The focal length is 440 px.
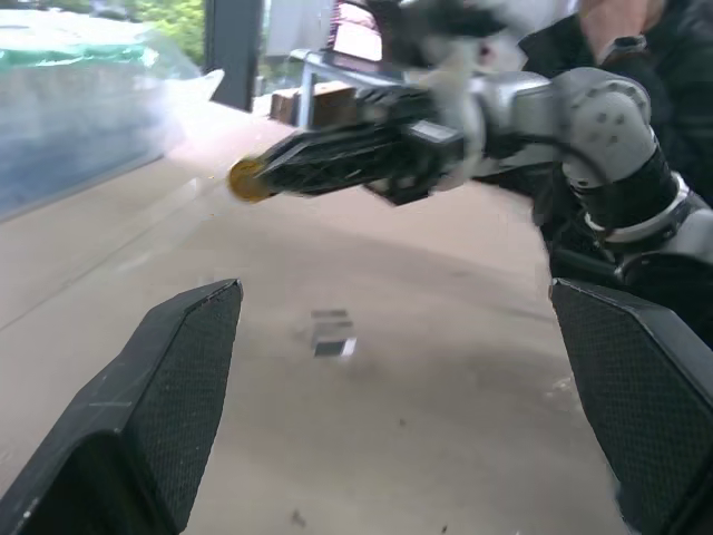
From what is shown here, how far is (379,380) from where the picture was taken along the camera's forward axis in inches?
11.45

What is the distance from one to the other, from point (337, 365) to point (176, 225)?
0.220 meters

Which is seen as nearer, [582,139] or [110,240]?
[582,139]

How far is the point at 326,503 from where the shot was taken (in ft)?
0.703

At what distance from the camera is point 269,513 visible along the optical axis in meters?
0.205

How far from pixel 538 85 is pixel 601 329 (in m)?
0.228

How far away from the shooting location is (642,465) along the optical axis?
6.8 cm

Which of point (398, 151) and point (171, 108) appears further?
point (171, 108)

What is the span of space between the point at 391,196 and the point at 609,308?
196 millimetres

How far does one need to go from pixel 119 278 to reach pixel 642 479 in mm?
346

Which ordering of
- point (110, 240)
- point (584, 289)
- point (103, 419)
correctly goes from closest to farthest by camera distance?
point (103, 419) → point (584, 289) → point (110, 240)

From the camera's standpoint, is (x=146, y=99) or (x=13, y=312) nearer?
(x=13, y=312)

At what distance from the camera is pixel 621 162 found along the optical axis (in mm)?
273

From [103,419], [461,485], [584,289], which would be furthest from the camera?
[461,485]

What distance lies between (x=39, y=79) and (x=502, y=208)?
0.540m

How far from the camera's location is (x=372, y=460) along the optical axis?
0.239 m

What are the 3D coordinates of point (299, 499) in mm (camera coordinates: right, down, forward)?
(-28, 113, 213)

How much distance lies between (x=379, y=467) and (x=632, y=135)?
0.245 metres

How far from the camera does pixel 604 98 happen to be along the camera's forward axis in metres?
0.255

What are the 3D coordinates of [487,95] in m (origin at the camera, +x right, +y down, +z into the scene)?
(0.077, -0.103, 0.258)

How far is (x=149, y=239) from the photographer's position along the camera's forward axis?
0.383 m

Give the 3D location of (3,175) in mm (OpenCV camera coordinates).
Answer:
(-297, -79, 364)

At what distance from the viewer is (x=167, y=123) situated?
0.525m
